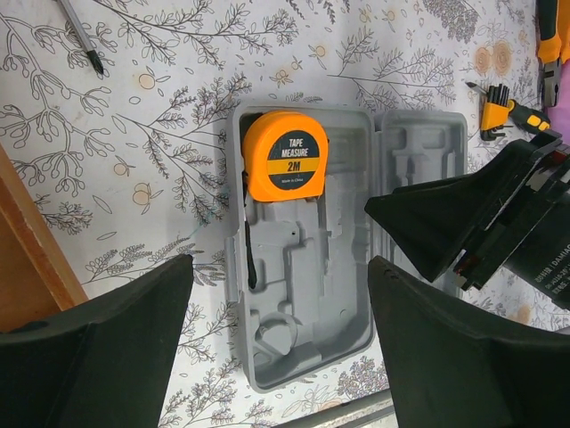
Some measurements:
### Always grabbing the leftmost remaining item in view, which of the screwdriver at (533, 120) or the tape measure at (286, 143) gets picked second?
the screwdriver

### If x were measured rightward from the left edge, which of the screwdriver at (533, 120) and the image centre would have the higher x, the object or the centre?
the object

